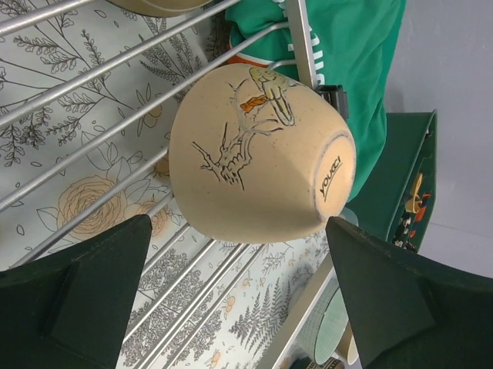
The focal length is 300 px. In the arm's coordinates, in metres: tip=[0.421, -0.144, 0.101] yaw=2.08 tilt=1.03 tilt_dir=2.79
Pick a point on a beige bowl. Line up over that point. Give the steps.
Beige bowl: at (263, 153)
Going straight down, the gripper lands at: (229, 221)
Gap right in the image ≈ 0.004 m
Gap up in the image ≈ 0.036 m
Image right, in the arm's axes = (cos(yaw), sin(yaw)) = (cos(2.08), sin(2.08)) = (-0.487, 0.873)
Image up, in the arm's axes = (-sin(yaw), cos(yaw)) = (-0.873, -0.487)
Move = gap right * image right + gap up * image up = 0.004 * (-0.487, 0.873) + 0.036 * (-0.873, -0.487) = (-0.033, -0.014) m
Goal = tip + move = (0.421, -0.144) + (-0.033, -0.014) = (0.388, -0.158) m
Distance to move = sqrt((-0.033)^2 + (-0.014)^2) = 0.036 m
Lined up before the move (within 0.02 m)? 0.036 >= 0.02, so no
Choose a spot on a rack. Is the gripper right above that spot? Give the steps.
Rack: at (298, 26)
Going straight down, the gripper lands at: (229, 221)
Gap right in the image ≈ 0.065 m
Gap up in the image ≈ 0.100 m
Image right, in the arm's axes = (cos(yaw), sin(yaw)) = (cos(2.08), sin(2.08)) = (-0.487, 0.873)
Image up, in the arm's axes = (-sin(yaw), cos(yaw)) = (-0.873, -0.487)
Move = gap right * image right + gap up * image up = 0.065 * (-0.487, 0.873) + 0.100 * (-0.873, -0.487) = (-0.119, 0.008) m
Goal = tip + move = (0.421, -0.144) + (-0.119, 0.008) = (0.302, -0.136) m
Distance to move = sqrt((-0.119)^2 + 0.008^2) = 0.119 m
Lined up (within 0.02 m)? 0.119 >= 0.02, so no
